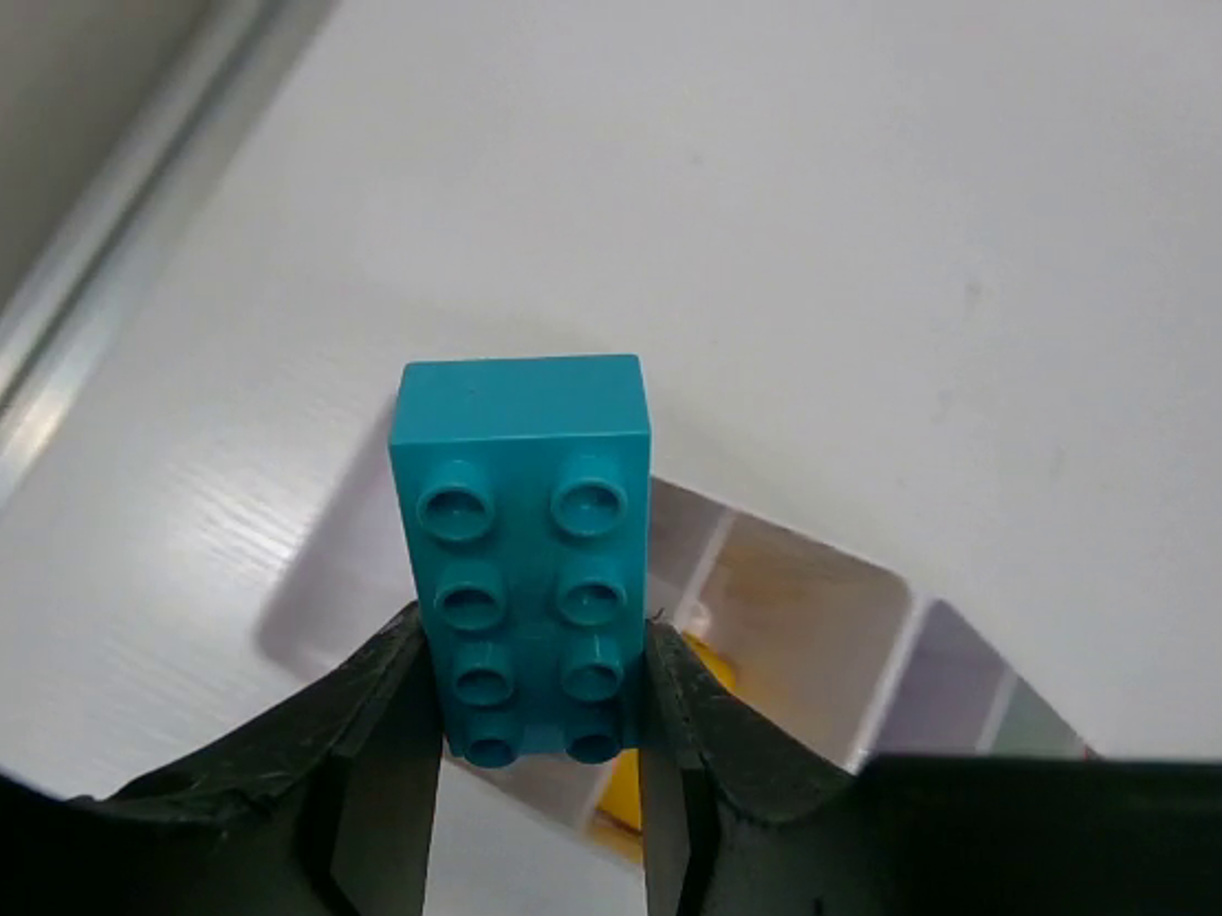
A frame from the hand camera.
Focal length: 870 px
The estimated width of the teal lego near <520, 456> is 3 cm.
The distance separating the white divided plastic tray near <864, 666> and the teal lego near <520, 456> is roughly 15 cm.
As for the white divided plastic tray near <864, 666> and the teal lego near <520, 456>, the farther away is the white divided plastic tray.
